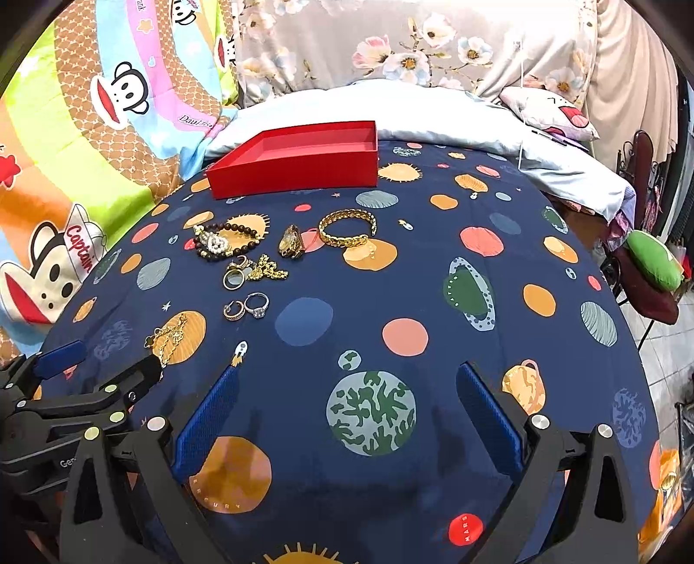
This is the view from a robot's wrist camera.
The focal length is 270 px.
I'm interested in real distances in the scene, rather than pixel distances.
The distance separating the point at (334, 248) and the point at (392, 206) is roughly 3.8 inches.
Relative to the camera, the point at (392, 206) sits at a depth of 11.5 inches.
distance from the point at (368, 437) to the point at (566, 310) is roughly 7.6 inches
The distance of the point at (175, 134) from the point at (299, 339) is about 26.4 inches.
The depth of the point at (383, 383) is 6.0 inches.
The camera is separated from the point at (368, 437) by 5.1 inches.
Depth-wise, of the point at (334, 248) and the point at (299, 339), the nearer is the point at (299, 339).
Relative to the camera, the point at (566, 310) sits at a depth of 6.9 inches.
